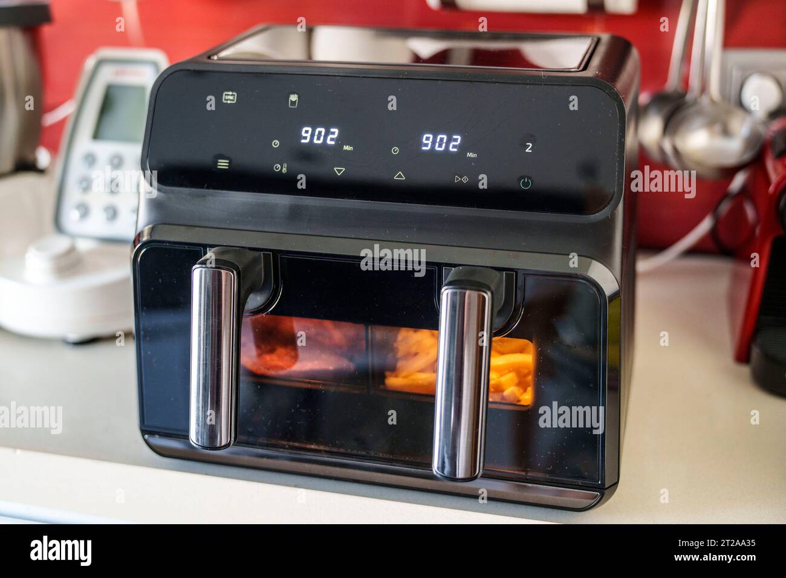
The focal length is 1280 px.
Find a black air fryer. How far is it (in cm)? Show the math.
Pixel: (392, 259)
Opposite edges: (136, 231), (632, 286)
Span in pixels = √((632 - 136)² + (286 - 231)²) = 499 px
Actual span ≈ 35.8 cm
Depth = focal length × actual span / span in pixels = 1280 × 35.8 / 499 = 91.8 cm
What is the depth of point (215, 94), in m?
0.93
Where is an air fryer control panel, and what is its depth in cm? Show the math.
Pixel: (387, 138)
Opposite edges: (152, 130), (620, 149)
Span in pixels = √((620 - 152)² + (149 - 130)²) = 468 px
Actual span ≈ 33.1 cm
Depth = focal length × actual span / span in pixels = 1280 × 33.1 / 468 = 90.5 cm
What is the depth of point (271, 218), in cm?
93.3
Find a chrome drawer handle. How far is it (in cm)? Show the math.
Pixel: (464, 370)
Opposite edges: (455, 479), (472, 268)
Span in pixels = √((472 - 455)² + (479 - 268)²) = 212 px
Actual span ≈ 14.2 cm
Depth = focal length × actual span / span in pixels = 1280 × 14.2 / 212 = 85.7 cm
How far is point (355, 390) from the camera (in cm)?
95.4
